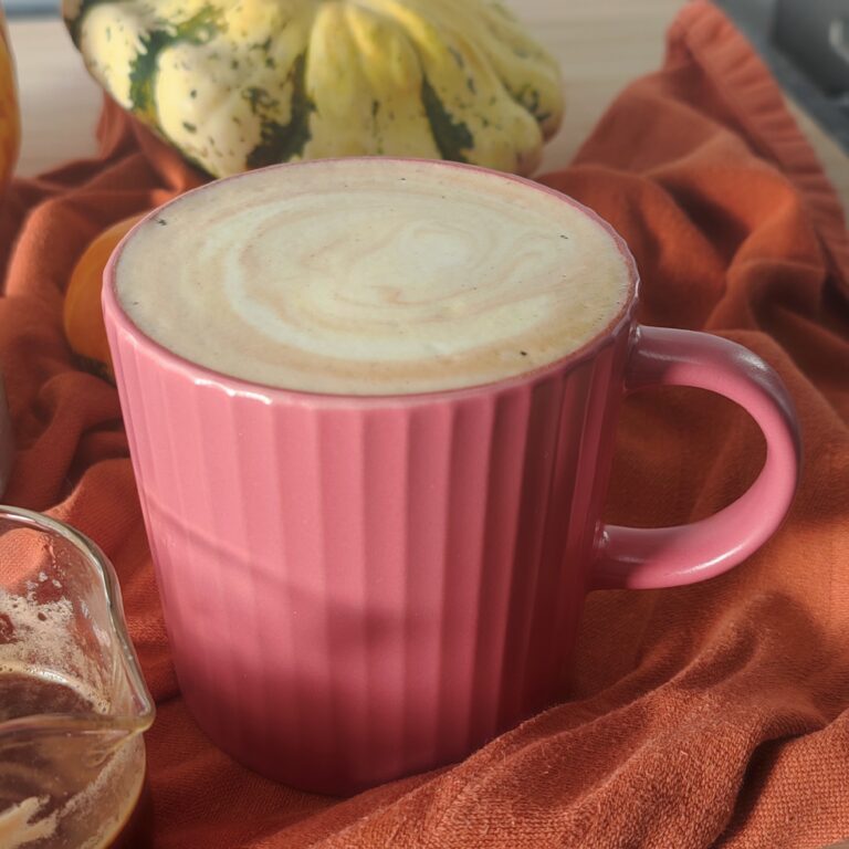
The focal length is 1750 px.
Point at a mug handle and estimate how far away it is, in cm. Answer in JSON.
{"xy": [739, 516], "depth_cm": 31.7}
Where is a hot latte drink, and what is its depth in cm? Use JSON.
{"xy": [373, 279], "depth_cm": 29.0}
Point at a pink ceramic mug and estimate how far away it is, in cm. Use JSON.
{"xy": [408, 542], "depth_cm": 28.1}
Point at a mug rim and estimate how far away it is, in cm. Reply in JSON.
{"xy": [363, 399], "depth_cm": 26.3}
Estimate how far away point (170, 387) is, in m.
0.273
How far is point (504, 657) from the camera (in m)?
0.307
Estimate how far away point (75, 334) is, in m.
0.403
